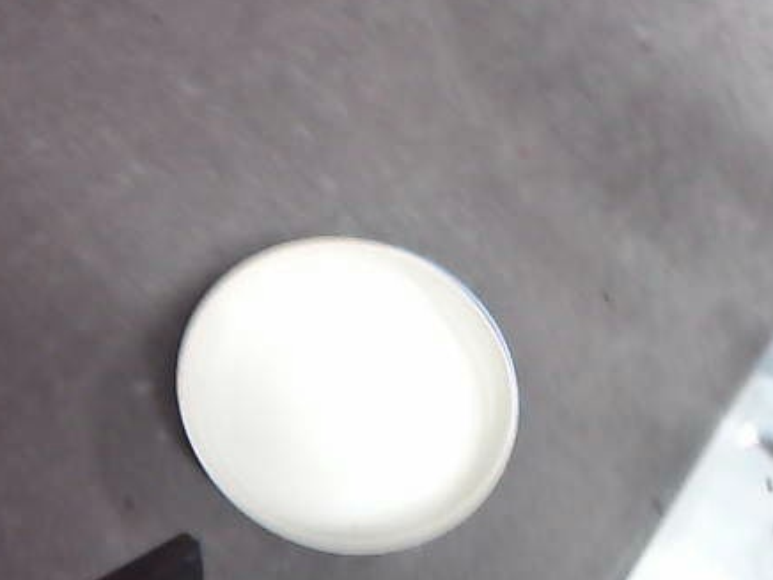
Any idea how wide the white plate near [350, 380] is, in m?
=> 0.201
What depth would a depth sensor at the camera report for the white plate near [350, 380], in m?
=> 0.504
